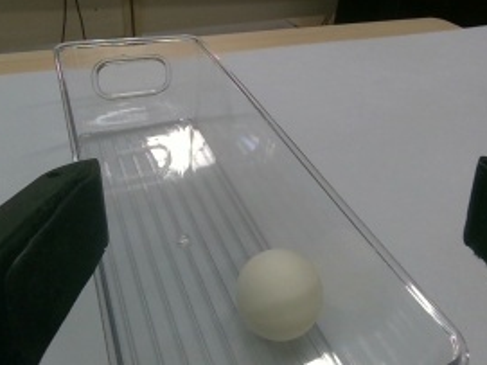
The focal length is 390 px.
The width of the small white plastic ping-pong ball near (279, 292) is 1.5 inches.
